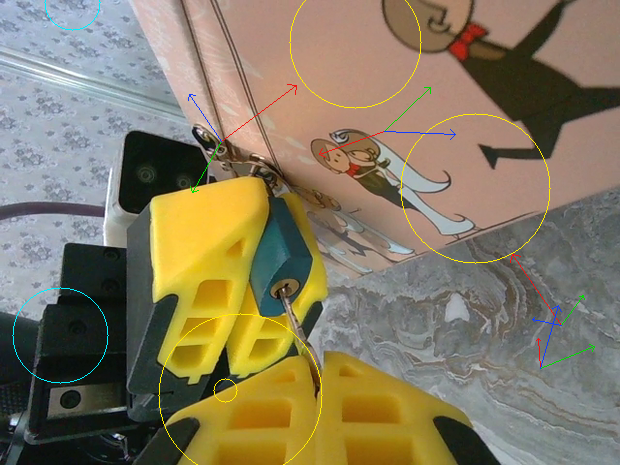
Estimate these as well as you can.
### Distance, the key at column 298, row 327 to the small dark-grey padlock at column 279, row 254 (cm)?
2.0

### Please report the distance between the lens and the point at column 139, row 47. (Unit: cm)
68.4

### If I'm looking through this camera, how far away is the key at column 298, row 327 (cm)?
9.9

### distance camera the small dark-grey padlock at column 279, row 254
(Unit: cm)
9.7

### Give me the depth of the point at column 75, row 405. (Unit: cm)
12.8

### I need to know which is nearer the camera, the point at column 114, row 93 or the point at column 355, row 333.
point at column 355, row 333

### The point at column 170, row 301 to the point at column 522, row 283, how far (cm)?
17.0

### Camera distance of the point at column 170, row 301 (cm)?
9.7

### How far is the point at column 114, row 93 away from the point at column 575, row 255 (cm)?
86.4

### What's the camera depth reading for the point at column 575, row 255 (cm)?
16.6

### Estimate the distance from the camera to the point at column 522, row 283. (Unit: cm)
19.0

